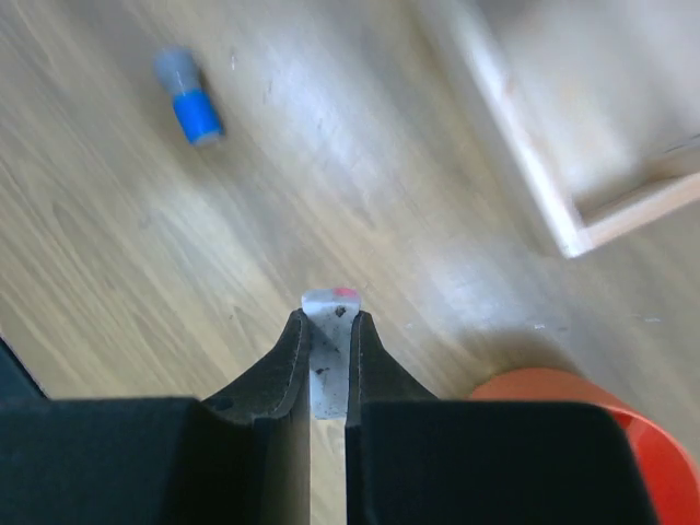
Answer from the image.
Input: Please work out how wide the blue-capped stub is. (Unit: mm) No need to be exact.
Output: 27 millimetres.
